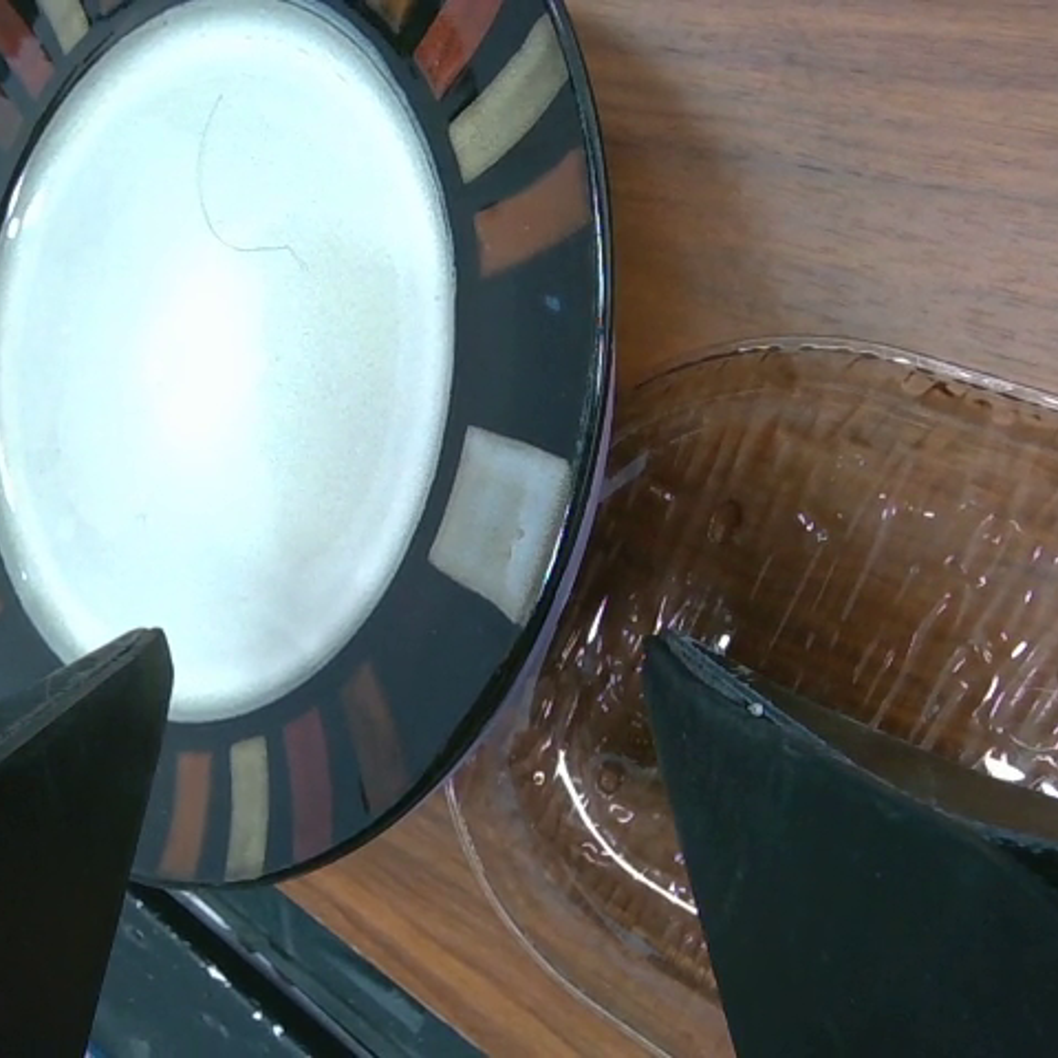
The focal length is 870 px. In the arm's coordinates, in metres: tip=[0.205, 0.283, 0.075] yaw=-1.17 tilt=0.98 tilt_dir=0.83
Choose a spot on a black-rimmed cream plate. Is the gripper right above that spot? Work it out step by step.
Black-rimmed cream plate: pixel (247, 380)
Going straight down, the gripper lands at: (410, 645)
Gap right in the picture ~ -0.052 m
Gap up in the picture ~ 0.052 m
Picture right, in the arm's axes = (cos(yaw), sin(yaw)) = (cos(-1.17), sin(-1.17)) = (0.390, -0.921)
Picture up, in the arm's axes = (-sin(yaw), cos(yaw)) = (0.921, 0.390)
Move = gap right * picture right + gap up * picture up = -0.052 * (0.390, -0.921) + 0.052 * (0.921, 0.390) = (0.028, 0.068) m
Target = tip + move = (0.205, 0.283) + (0.028, 0.068) = (0.233, 0.351) m
Length of the move = sqrt(0.028**2 + 0.068**2) = 0.074 m
Lined up (within 0.02 m)? 0.074 >= 0.02, so no
